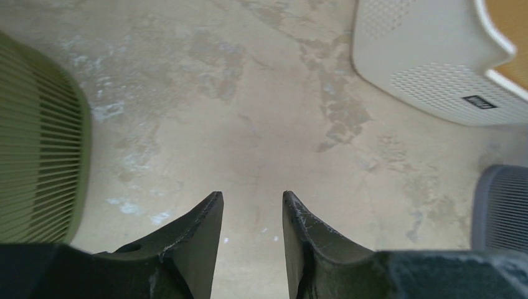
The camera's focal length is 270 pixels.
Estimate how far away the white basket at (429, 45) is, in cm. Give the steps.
Real size ≈ 18.3 cm
Edge pixels: (353, 62), (504, 62)
Size in the image = 504 - 353 = 151 px
Depth = focal length * real size / size in the image = 270 * 18.3 / 151 = 32.7 cm
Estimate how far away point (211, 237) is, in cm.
11.4
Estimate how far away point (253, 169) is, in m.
0.365
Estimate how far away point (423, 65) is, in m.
0.338
